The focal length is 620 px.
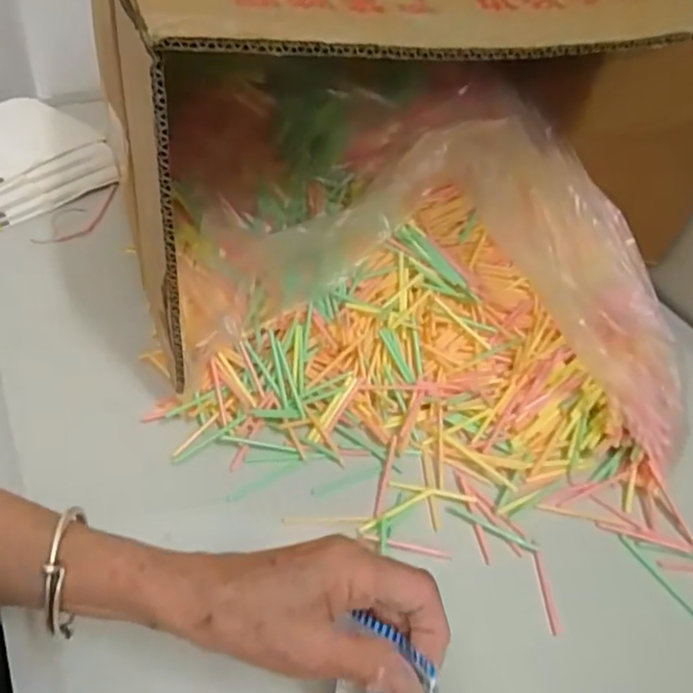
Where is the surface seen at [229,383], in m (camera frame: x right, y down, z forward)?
(-0.092, 0.028, 0.476)

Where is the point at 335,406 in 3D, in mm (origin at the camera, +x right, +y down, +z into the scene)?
(-10, 45, 487)

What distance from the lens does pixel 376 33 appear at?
1.732 feet

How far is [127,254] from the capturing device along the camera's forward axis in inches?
23.09

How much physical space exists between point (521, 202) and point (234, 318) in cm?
24.2

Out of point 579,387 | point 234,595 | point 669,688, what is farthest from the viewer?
point 579,387

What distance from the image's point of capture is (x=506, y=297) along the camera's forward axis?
0.564m

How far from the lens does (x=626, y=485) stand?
49.6cm

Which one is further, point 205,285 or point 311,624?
point 205,285

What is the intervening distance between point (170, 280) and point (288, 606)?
0.198 meters

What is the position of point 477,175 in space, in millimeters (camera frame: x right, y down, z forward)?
(107, -142, 512)

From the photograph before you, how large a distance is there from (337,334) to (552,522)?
20.9 centimetres

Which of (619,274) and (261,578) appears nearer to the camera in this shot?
(261,578)

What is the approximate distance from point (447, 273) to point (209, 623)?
0.362 m

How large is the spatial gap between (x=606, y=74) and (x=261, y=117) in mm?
299

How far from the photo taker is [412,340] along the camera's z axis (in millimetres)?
521

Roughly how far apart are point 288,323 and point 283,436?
0.296 ft

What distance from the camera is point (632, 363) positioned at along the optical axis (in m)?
0.520

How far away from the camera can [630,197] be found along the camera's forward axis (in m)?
0.606

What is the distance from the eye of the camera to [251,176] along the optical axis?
52.5cm

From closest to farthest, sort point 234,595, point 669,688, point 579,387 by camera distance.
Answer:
point 234,595
point 669,688
point 579,387

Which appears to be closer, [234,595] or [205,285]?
[234,595]

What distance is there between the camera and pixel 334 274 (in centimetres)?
45.1
